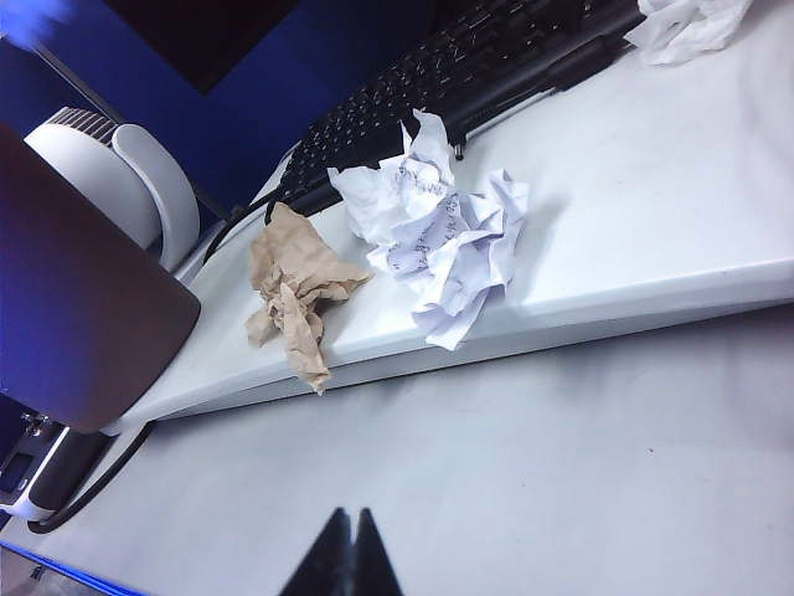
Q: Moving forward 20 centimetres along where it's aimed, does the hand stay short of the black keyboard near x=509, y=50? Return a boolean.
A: True
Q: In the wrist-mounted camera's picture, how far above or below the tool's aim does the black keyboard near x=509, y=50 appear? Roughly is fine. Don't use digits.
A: Up: two centimetres
